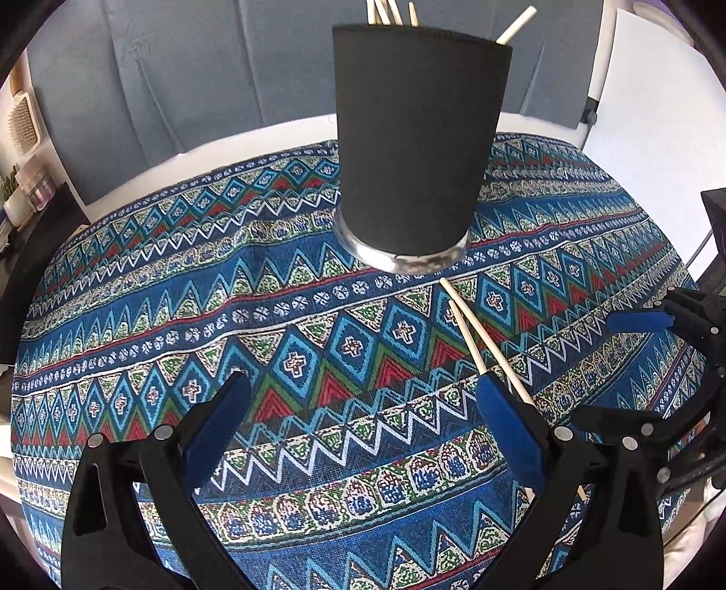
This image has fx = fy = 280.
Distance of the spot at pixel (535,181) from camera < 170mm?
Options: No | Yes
No

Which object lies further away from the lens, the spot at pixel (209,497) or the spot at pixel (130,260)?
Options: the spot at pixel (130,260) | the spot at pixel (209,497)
the spot at pixel (130,260)

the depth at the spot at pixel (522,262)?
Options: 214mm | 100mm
214mm

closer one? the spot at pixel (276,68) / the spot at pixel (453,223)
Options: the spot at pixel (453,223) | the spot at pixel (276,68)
the spot at pixel (453,223)

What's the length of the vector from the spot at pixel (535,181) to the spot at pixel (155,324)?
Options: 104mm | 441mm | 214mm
441mm

